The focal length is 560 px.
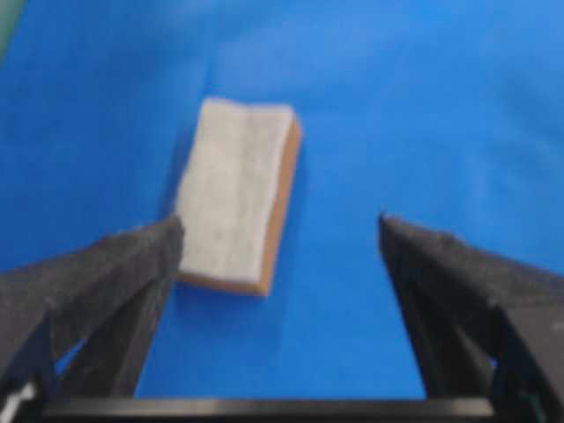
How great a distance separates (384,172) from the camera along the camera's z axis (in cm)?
32.0

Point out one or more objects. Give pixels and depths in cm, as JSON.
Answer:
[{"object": "sponge", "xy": [236, 203], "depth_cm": 28.7}]

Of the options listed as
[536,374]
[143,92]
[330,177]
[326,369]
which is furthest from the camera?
[143,92]

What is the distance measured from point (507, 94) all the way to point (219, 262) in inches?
7.60

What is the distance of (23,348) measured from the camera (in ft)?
0.29

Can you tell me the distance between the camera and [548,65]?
12.90 inches

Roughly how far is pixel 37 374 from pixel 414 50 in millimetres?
313

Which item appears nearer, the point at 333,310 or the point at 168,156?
the point at 333,310

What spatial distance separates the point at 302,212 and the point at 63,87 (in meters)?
0.19

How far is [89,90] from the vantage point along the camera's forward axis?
38.0 cm

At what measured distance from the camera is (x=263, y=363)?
29.0cm

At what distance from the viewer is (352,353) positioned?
0.28 meters

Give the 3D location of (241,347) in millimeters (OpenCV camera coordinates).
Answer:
(-16, 74, 295)

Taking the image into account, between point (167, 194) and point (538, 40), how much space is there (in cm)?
24.1

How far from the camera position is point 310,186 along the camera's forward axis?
1.067ft

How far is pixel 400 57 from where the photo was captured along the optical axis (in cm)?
34.8

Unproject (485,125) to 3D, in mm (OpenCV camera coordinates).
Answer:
(122, -47, 320)

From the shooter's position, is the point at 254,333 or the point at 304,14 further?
the point at 304,14
